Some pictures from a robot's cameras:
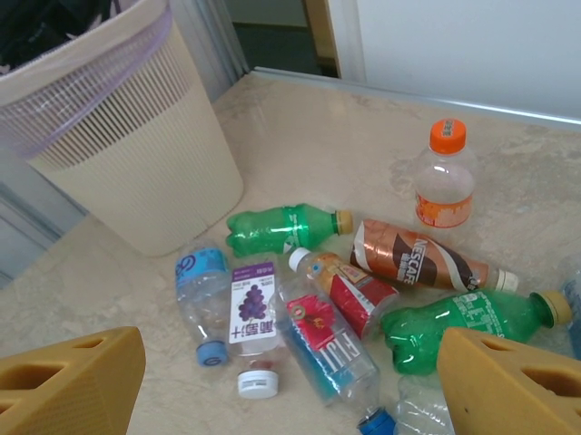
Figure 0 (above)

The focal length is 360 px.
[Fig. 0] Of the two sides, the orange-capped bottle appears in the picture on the right.
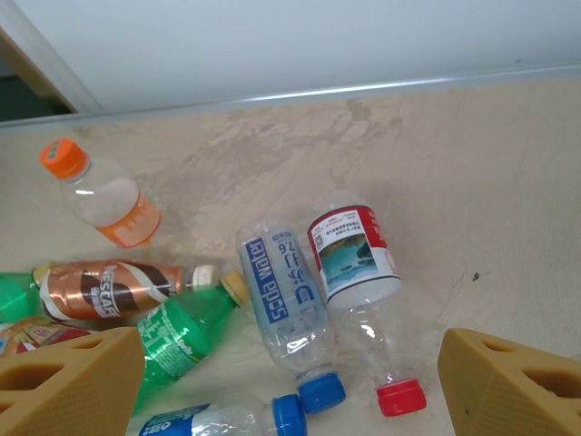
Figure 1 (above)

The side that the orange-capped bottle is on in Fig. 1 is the left.
